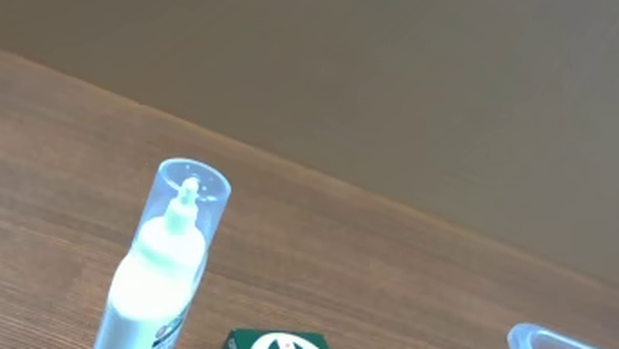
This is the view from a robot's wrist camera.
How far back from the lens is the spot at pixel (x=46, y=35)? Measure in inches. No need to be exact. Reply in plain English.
Looking through the camera, the spot at pixel (x=46, y=35) is about 23 inches away.
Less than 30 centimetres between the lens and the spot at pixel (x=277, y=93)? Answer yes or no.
no
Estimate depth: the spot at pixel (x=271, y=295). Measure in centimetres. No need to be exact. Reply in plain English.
Along the camera's viewing axis, the spot at pixel (x=271, y=295) is 42 centimetres out.
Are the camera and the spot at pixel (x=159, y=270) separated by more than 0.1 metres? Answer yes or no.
yes
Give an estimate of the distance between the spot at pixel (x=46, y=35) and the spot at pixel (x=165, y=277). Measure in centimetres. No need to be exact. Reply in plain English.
A straight line from the spot at pixel (x=46, y=35) to the spot at pixel (x=165, y=277) would be 45 centimetres long.
